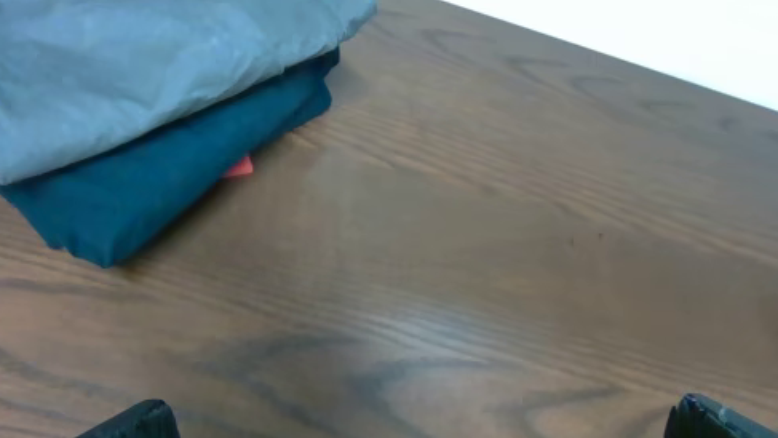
How far left or right should I steer the arm to line up with the gray cloth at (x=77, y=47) in centimeters? Roughly is fine. Use a full sentence.
Answer: Measured sideways from the fingers, the position of the gray cloth is 21 cm to the left.
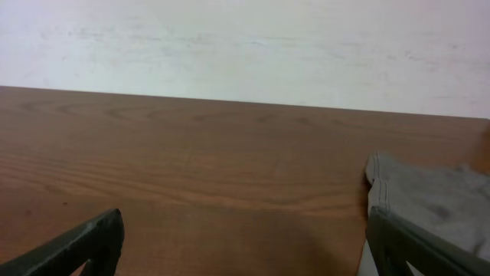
How far left or right should I steer the arm to line up with the gray cloth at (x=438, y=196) in centimeters? Roughly is fine. Use a full sentence.
Answer: Measured sideways from the fingers, the position of the gray cloth is 28 cm to the right.
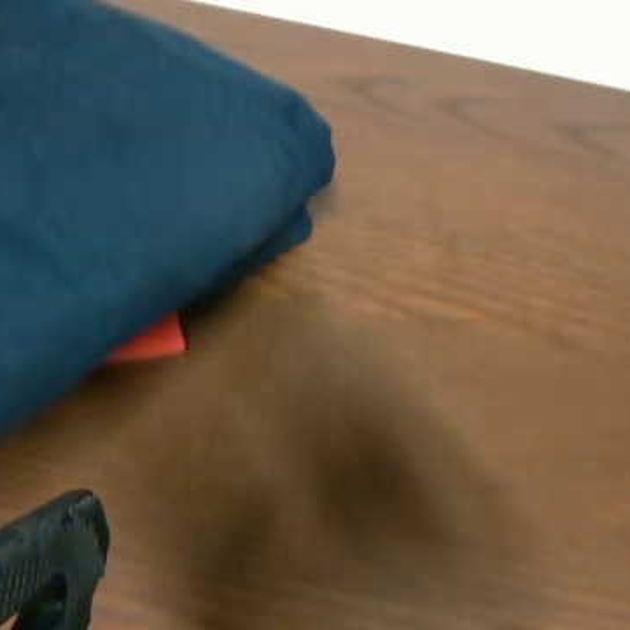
How far left or right should I steer the arm to line up with the navy garment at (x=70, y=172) in centimeters? Roughly is fine. Use a full sentence.
Answer: Measured sideways from the fingers, the position of the navy garment is 12 cm to the left.
